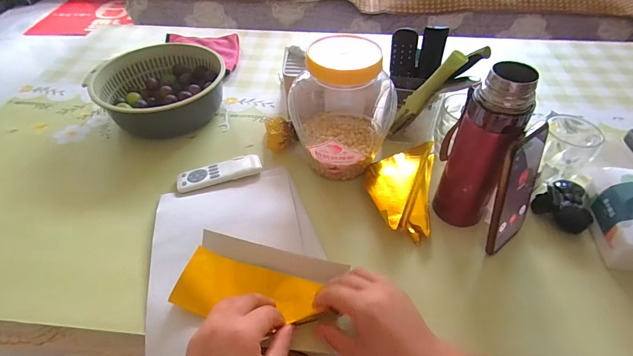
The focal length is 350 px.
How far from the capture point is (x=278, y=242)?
0.462 meters

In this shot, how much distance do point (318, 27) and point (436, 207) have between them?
1.019 metres

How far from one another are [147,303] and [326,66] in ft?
1.178

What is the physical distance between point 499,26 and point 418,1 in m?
0.304

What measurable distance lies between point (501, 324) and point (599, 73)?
671mm

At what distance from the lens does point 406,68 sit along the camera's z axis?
60.4 cm

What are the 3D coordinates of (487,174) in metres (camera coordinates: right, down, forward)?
(0.210, -0.004, 0.433)

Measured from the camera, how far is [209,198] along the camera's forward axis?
515mm

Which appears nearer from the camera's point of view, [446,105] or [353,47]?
[353,47]

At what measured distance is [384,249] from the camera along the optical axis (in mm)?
467

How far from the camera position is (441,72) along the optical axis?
52.5cm

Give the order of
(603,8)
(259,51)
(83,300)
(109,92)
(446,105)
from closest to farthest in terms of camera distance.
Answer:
1. (83,300)
2. (446,105)
3. (109,92)
4. (259,51)
5. (603,8)

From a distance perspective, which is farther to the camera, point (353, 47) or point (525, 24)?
point (525, 24)

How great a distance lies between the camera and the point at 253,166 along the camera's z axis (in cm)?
55.2

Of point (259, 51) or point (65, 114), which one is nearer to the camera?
point (65, 114)

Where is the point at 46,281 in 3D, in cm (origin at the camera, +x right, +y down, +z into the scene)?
(-34.2, 13.1, 44.7)

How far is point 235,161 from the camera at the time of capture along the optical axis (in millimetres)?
558

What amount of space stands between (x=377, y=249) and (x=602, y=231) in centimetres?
29.3

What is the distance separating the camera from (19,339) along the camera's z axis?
0.436 metres

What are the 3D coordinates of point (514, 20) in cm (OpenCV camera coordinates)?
(70.3, -56.1, 125.3)

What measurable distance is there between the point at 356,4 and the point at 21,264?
3.908ft

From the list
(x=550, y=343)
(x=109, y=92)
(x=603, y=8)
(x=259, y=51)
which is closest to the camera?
(x=550, y=343)

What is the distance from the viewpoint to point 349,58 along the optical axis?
45.7 cm
